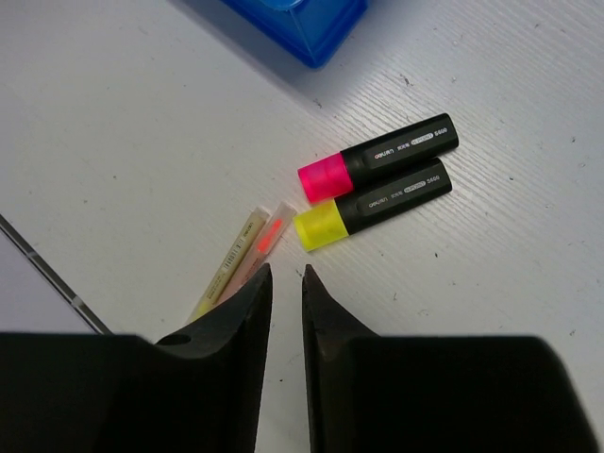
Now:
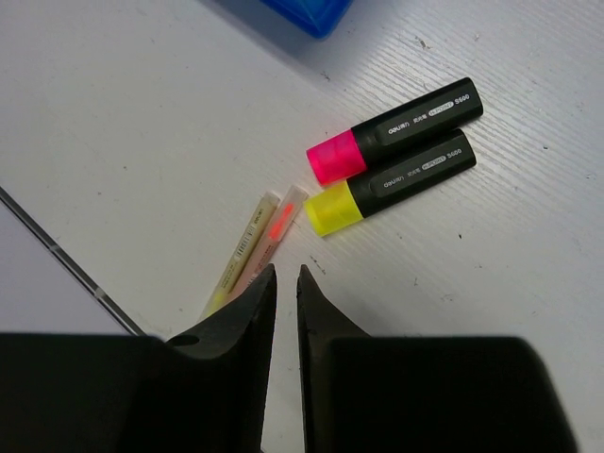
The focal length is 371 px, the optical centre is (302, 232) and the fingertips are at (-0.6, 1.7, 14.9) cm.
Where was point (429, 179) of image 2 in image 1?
[410, 201]
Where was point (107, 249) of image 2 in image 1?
[89, 258]
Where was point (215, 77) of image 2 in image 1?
[212, 97]
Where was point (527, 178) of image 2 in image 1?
[495, 205]
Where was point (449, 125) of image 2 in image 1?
[429, 154]
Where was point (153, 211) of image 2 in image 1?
[141, 221]
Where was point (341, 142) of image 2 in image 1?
[331, 163]
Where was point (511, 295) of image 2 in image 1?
[481, 311]
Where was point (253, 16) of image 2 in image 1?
[252, 44]
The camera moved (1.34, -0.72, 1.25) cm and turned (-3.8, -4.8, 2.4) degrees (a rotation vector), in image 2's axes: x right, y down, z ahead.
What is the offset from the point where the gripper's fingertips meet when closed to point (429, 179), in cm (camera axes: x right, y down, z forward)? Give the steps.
In image 1: (410, 201)
Lens distortion: small
Without the rotation = (410, 201) rotated by (3.8, 4.8, -2.4) degrees = (444, 169)
Shift in x = 444 - 429 = 15 px
Pixels from centre = 444 - 302 = 142 px
Depth = (focal length × move right - pixels from centre × move ahead) / shift = (371 × 1.34 - 142 × 1.25) / 15 = (497.14 - 177.5) / 15 = 319.64 / 15 = 21.3 cm
Right of the camera = (x - centre x) × depth / focal length = (429 - 302) × 21.3 / 371 = 7.3 cm
Down from the camera = (y - centre y) × depth / focal length = (179 - 232) × 21.3 / 371 = -3.0 cm
Offset = (right, down, depth) - fingertips = (7.3, -3.0, 21.3) - (-0.6, 1.7, 14.9) = (7.9, -4.7, 6.4) cm
Between the fingers? no
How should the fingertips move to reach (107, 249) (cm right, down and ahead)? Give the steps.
In image 1: (89, 258)
Lens distortion: small
Without the rotation = (89, 258) rotated by (3.8, 4.8, -2.4) degrees = (130, 241)
Shift in x = 130 - 107 = 23 px
Pixels from centre = 130 - 302 = -172 px
Depth = (focal length × move right - pixels from centre × move ahead) / shift = (371 × 1.34 - (-172) × 1.25) / 23 = (497.14 - (-215)) / 23 = 712.14 / 23 = 31.0 cm
Right of the camera ≈ -16.5 cm
Down from the camera ≈ 1.5 cm
Offset = (right, down, depth) - fingertips = (-16.5, 1.5, 31.0) - (-0.6, 1.7, 14.9) = (-15.9, -0.2, 16.1) cm
Between the fingers? no
